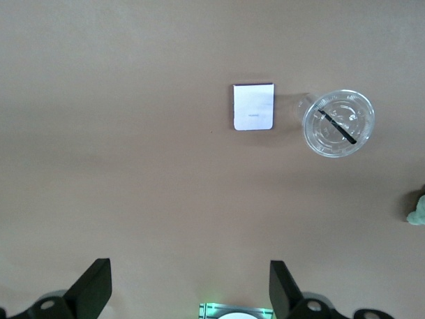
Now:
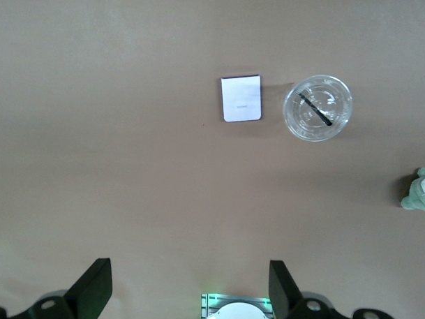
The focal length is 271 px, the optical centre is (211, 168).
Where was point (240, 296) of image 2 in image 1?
[239, 306]
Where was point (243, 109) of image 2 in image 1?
[255, 118]
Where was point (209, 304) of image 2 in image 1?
[206, 313]
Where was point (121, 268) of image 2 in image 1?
[117, 275]
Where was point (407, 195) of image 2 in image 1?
[414, 210]
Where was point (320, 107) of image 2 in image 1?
[341, 122]
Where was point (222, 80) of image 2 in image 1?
[235, 87]
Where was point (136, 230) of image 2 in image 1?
[135, 237]
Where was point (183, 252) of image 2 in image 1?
[183, 261]
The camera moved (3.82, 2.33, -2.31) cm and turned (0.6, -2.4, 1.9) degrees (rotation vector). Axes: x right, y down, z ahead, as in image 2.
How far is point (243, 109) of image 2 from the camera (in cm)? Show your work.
Same point in image 1: (255, 118)
Lens distortion: small
With the camera's turn undone = (255, 118) rotated by (-0.6, 2.4, -1.9) degrees = (265, 119)
Disparity in x = 265 - 243 = 22 px
Pixels from centre = 265 - 211 = 54 px
Depth = (focal length × move right - pixels from centre × move ahead) / disparity = (271 × 3.82 - 54 × (-2.31)) / 22 = (1035.22 - (-124.74)) / 22 = 1159.96 / 22 = 52.7 cm
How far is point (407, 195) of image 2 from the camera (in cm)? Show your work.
Same point in image 1: (414, 210)
Lens distortion: small
With the camera's turn undone = (414, 210) rotated by (-0.6, 2.4, -1.9) degrees = (434, 207)
Disparity in x = 434 - 407 = 27 px
Pixels from centre = 434 - 211 = 223 px
Depth = (focal length × move right - pixels from centre × move ahead) / disparity = (271 × 3.82 - 223 × (-2.31)) / 27 = (1035.22 - (-515.13)) / 27 = 1550.35 / 27 = 57.4 cm
